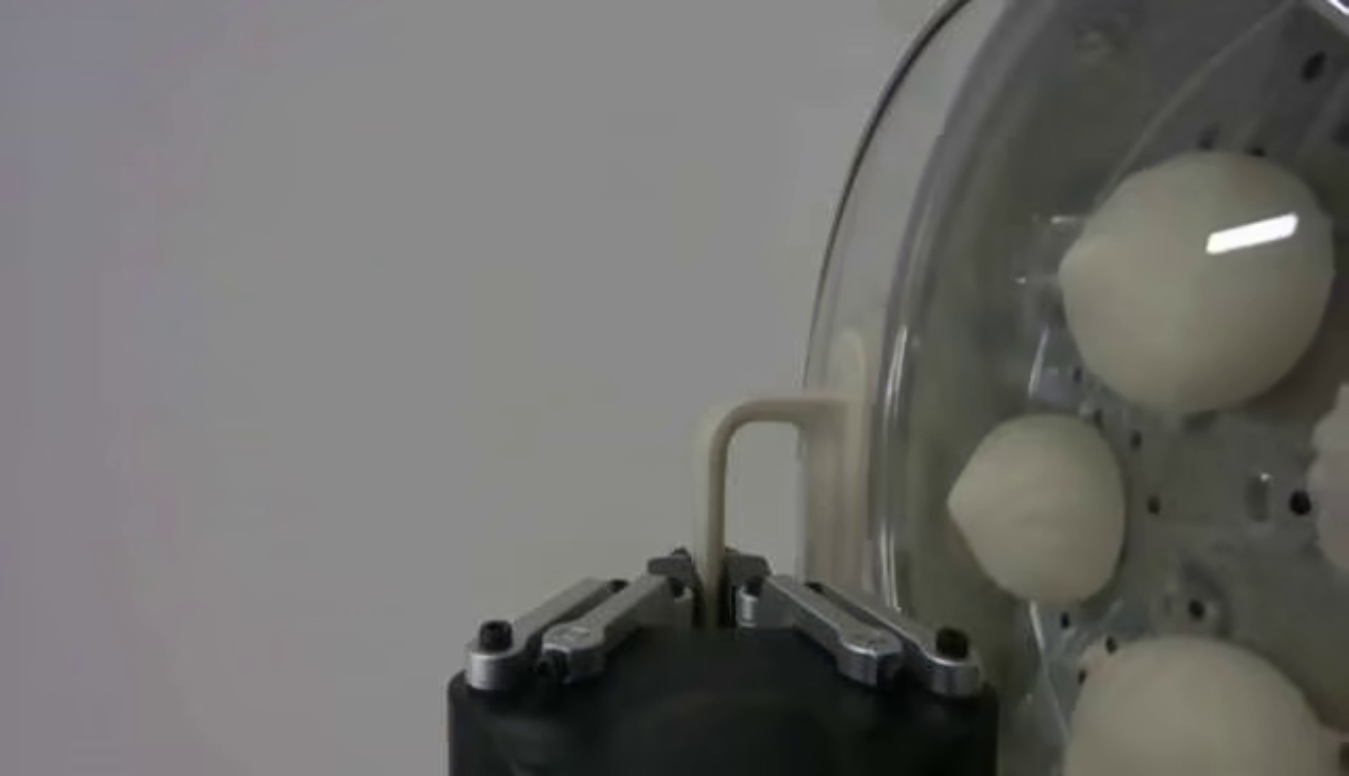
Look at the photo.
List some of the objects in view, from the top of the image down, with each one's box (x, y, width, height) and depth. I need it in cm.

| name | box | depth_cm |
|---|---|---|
| white steamed bun | [1060, 152, 274, 261] | 20.1 |
| white steamed bun | [949, 415, 177, 188] | 25.5 |

